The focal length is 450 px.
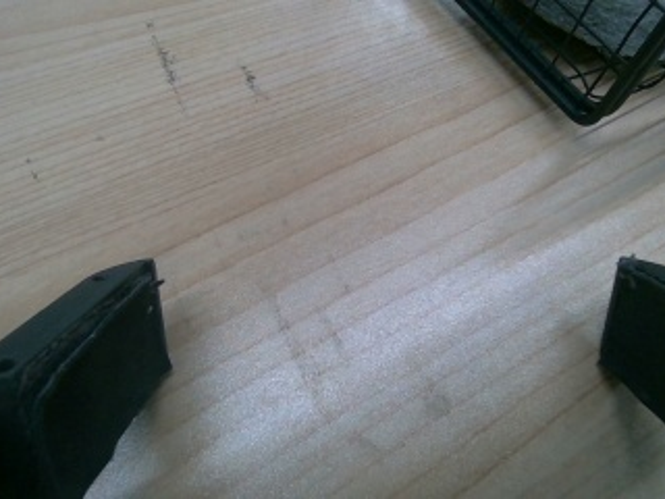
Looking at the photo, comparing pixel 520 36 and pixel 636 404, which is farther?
pixel 520 36

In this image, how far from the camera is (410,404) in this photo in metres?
0.09

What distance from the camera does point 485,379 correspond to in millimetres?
95

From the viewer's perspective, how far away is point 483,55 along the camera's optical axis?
139 millimetres

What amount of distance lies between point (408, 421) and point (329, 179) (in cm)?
6.2

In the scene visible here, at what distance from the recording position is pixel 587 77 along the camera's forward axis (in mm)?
133

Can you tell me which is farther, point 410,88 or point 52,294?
point 410,88

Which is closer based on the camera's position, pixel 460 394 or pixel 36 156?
pixel 460 394

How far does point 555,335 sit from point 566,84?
0.07m

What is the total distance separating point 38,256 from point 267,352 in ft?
0.21

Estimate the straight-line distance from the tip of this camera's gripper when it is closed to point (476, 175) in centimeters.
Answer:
3.9

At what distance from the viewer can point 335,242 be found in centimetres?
11.1

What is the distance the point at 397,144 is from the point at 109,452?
0.10 meters

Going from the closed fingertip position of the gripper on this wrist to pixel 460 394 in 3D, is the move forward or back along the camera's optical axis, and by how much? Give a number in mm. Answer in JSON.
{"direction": "back", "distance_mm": 19}

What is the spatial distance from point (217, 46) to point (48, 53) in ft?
0.17

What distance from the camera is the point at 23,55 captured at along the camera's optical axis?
142mm

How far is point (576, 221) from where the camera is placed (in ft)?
0.37

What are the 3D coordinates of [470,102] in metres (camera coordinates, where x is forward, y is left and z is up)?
(0.131, -0.040, 0.043)

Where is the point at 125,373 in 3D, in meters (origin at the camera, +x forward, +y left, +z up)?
(0.073, 0.033, -0.020)

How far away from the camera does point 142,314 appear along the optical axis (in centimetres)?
7.7

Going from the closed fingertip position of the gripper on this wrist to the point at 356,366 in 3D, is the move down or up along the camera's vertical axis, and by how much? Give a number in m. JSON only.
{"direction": "down", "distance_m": 0.018}

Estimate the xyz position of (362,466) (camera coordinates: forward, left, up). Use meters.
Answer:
(0.088, -0.006, -0.043)

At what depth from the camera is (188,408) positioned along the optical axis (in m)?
0.09

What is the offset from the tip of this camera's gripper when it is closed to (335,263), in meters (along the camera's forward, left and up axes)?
(-0.005, 0.009, 0.004)

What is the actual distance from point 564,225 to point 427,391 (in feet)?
0.18
